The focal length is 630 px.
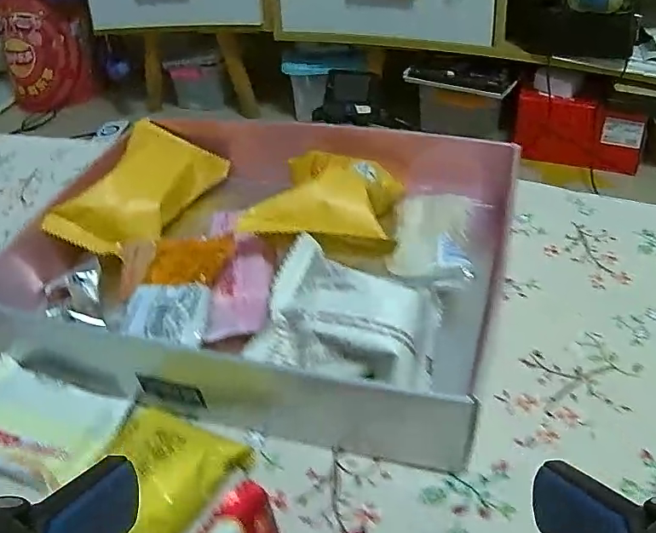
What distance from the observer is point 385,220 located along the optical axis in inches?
13.51

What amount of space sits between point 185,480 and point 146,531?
0.97 inches

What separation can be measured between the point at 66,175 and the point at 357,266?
0.284m

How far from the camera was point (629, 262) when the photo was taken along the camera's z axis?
13.51 inches

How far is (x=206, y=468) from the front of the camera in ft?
0.742

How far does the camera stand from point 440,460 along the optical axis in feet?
0.780

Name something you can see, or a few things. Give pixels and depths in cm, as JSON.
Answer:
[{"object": "box", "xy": [253, 393], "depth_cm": 24.4}]

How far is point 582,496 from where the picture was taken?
10.3 cm

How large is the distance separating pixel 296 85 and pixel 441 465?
1.010m

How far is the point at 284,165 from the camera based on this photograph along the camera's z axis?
1.346 ft

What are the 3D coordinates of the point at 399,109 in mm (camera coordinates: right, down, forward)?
(127, -282, 1107)

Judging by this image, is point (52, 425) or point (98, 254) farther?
point (98, 254)

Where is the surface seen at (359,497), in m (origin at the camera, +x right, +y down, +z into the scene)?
(0.012, 0.090, 0.236)

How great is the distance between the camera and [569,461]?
0.244 meters

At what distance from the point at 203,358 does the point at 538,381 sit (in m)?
0.152

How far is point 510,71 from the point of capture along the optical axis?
40.13 inches

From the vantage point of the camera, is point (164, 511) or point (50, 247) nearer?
point (164, 511)

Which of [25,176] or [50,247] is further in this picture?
[25,176]
